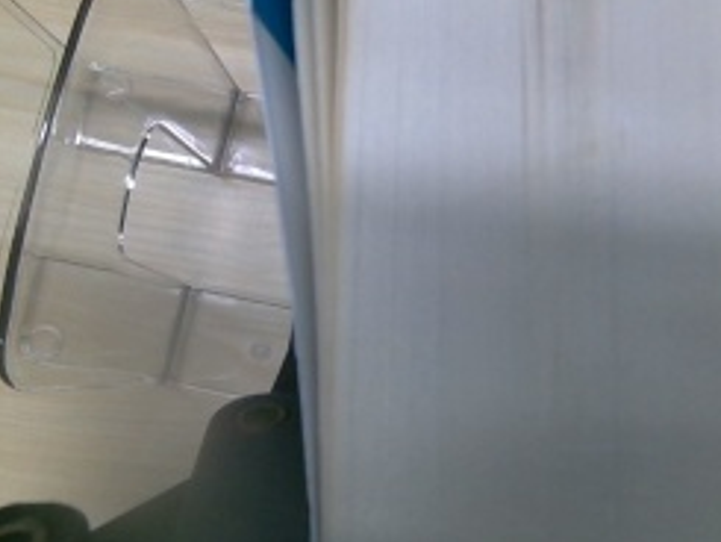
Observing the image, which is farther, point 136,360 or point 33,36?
point 33,36

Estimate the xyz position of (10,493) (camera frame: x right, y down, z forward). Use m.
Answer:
(-0.155, 0.099, 0.300)

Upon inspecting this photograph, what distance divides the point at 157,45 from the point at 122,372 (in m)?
0.158

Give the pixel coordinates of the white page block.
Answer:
(581,290)

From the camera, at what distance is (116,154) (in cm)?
31.7

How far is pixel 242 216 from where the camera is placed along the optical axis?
0.306 metres

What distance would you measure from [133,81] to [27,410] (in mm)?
162

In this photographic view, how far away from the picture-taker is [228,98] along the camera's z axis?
12.40 inches

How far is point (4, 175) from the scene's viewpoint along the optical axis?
321mm

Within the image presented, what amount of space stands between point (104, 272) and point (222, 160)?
0.075 meters

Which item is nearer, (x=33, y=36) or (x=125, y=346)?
(x=125, y=346)

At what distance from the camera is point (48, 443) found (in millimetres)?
301

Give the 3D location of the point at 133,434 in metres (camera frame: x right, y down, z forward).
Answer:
(-0.100, 0.073, 0.297)

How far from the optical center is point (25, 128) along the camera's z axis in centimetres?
32.3

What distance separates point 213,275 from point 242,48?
10.9 centimetres

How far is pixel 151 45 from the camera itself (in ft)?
1.063

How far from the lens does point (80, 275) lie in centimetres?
31.0
